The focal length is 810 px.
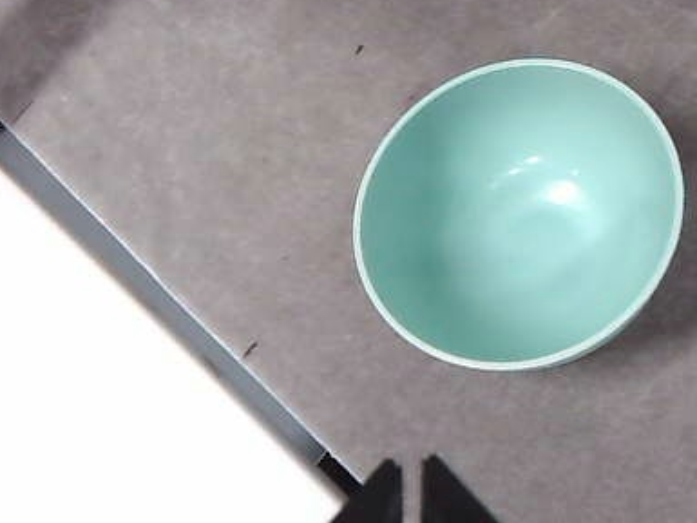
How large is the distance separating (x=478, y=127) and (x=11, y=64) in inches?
12.37

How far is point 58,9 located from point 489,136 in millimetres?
304

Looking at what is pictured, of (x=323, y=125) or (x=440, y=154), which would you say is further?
(x=323, y=125)

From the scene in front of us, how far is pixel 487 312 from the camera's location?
32.8 centimetres

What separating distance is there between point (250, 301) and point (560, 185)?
0.152 m

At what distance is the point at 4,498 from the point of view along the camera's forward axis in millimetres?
403

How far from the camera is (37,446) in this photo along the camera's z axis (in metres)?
0.406

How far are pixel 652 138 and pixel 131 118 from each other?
0.922 feet

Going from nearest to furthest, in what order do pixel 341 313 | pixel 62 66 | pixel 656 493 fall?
pixel 656 493 < pixel 341 313 < pixel 62 66

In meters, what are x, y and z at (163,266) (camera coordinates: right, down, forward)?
(-0.091, 0.003, 0.413)

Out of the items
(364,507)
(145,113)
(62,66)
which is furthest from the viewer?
(62,66)

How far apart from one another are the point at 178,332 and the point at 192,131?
0.107 m

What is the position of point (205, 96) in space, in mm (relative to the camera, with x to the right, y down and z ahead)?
(-75, -86, 439)

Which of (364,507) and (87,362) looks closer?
(364,507)

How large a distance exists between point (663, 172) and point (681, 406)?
0.087 m

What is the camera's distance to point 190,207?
0.418 meters

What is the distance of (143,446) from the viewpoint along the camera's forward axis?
38.3cm

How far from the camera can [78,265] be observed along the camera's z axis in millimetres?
435

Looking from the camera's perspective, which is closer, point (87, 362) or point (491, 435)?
point (491, 435)

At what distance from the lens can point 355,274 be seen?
1.216 feet

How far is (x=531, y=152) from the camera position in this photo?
13.32 inches

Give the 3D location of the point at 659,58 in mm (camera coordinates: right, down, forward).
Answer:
(133, -87, 344)

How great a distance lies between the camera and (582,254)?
32.7 centimetres
